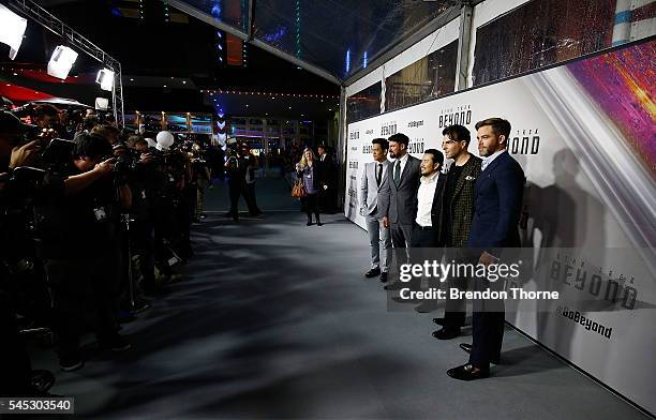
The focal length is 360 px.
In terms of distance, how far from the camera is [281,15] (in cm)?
593

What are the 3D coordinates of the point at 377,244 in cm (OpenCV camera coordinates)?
(63, 44, 457)

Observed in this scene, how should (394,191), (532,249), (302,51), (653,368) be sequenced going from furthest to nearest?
1. (302,51)
2. (394,191)
3. (532,249)
4. (653,368)

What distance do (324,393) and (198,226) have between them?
225 inches

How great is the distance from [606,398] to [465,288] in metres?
1.15

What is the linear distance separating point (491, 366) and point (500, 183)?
135cm

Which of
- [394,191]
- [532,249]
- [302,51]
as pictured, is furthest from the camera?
[302,51]

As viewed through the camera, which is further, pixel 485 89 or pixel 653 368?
pixel 485 89

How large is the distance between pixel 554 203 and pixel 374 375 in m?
1.81

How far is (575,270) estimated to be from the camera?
2.54 metres

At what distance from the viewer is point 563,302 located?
264 cm

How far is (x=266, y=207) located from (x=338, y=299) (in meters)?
6.52

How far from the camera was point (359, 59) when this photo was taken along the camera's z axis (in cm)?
732

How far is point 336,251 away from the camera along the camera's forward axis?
5.69m

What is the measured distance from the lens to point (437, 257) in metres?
3.49

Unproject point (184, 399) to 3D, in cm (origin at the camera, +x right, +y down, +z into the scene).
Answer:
(-86, 113, 217)

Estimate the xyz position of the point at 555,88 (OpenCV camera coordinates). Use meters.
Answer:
(1.66, -0.89, 2.65)

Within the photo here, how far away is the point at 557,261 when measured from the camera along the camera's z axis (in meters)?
2.68

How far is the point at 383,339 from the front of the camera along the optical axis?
2.98m

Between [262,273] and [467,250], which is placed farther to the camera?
[262,273]

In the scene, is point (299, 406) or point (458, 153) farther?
point (458, 153)

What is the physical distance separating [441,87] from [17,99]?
38.5 ft

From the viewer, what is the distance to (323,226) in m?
7.61
